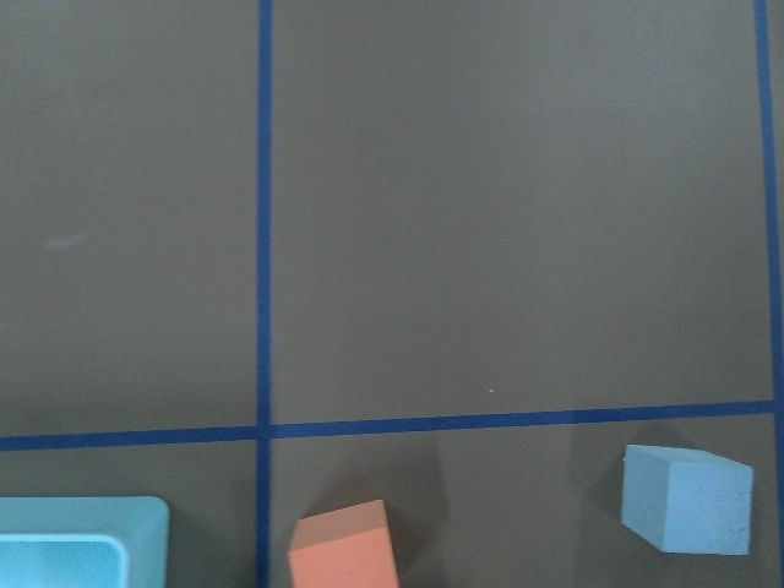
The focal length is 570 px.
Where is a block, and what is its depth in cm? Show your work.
Position in the image: (687, 496)
Edges: (622, 496), (750, 504)
Apparent size = √((750 − 622)² + (504 − 496)²) = 128 px
Physical size ≈ 8.1 cm
Depth = focal length × physical size / apparent size = 570 × 8.1 / 128 = 36.1 cm
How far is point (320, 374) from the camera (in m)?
0.401
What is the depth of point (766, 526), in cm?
42.6
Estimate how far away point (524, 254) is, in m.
0.417
